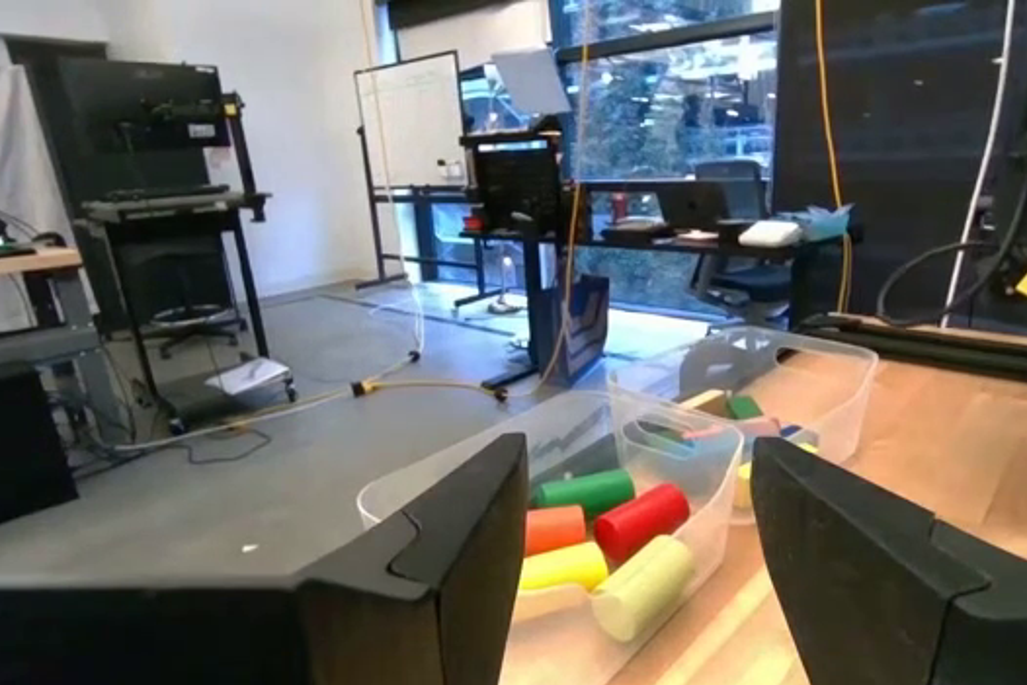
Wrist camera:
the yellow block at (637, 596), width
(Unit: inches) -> 1.3 in.
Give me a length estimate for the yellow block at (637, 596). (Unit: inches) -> 2.6 in.
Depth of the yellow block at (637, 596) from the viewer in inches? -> 12.7 in.
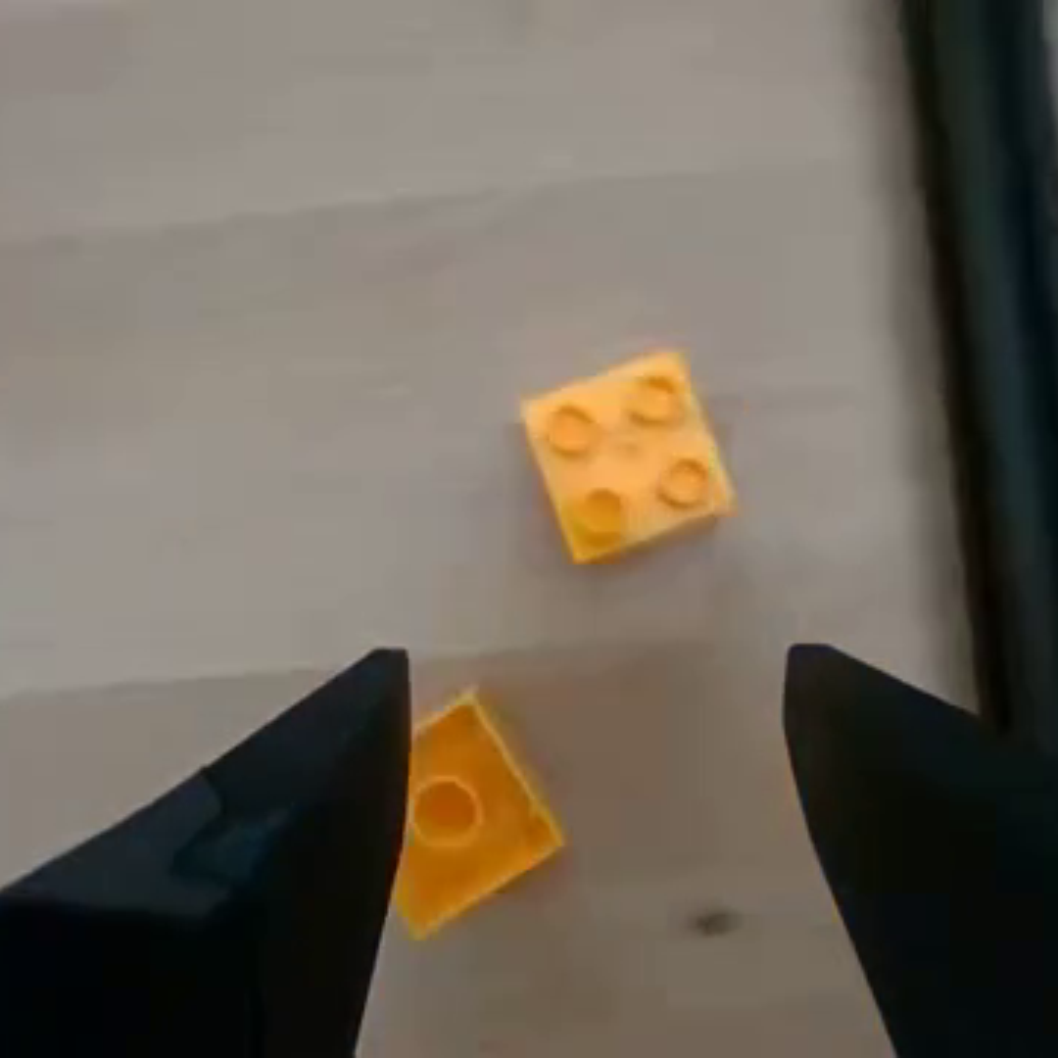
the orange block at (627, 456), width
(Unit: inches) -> 1.3 in.
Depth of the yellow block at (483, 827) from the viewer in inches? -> 6.8 in.
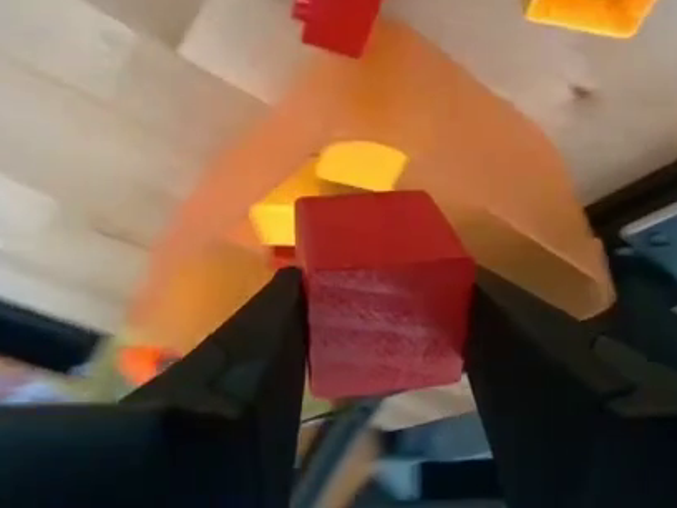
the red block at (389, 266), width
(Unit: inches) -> 1.1 in.
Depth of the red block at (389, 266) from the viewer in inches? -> 3.6 in.
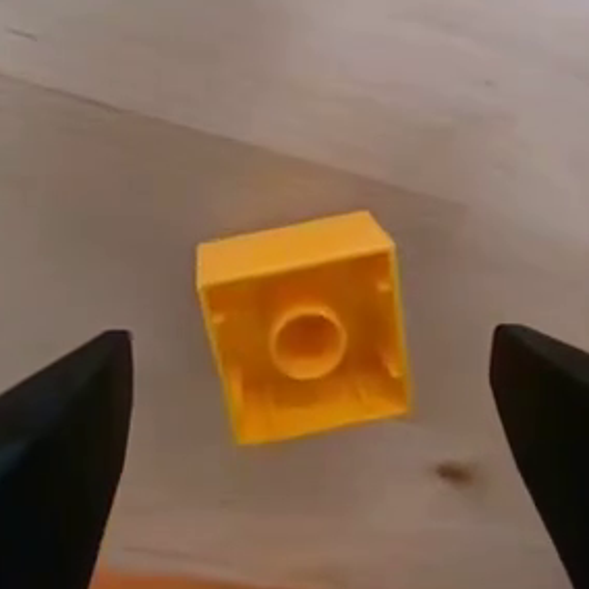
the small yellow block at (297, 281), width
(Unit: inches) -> 1.3 in.
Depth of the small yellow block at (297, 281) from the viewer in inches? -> 4.4 in.
